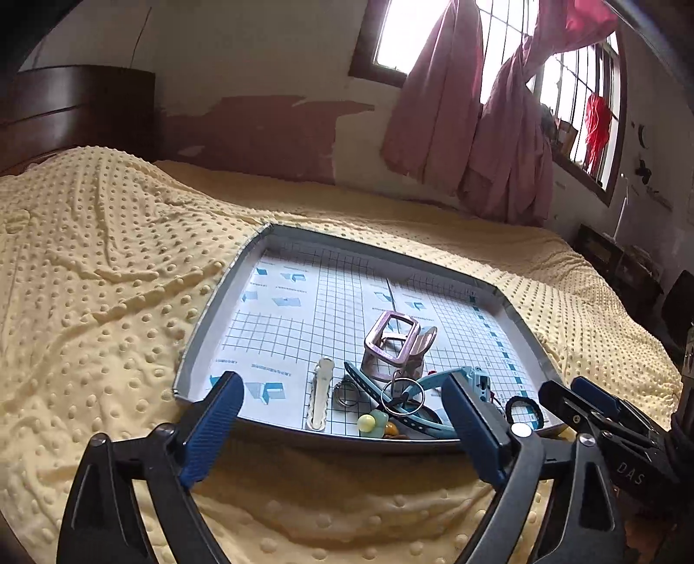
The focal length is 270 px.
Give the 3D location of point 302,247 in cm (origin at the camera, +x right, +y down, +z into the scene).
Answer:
(-5.1, -6.8, 32.6)

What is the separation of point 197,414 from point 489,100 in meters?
1.35

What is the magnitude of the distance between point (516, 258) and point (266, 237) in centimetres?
90.7

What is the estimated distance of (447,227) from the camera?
0.93 metres

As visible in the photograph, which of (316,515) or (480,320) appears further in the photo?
(480,320)

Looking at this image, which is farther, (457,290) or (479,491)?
(457,290)

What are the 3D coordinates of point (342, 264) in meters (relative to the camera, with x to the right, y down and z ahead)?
(-0.001, -0.048, 0.335)

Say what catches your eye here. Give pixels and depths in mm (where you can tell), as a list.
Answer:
- white hair clip (321,391): 184 mm
- yellow dotted blanket (108,269)
- light blue watch (432,382): 178 mm
- black hair tie (522,410)
- shallow grey tray (204,321): 168 mm

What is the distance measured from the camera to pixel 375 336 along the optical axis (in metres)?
0.21

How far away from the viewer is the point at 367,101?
0.84 metres

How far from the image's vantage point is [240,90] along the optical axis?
2.551ft

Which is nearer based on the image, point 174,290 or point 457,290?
point 174,290

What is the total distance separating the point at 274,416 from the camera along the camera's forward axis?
159 mm

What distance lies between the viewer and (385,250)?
340mm

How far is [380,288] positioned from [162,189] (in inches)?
16.19

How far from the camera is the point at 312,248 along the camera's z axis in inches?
12.90

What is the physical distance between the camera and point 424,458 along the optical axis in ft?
0.50

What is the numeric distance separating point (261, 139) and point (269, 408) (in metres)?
1.10
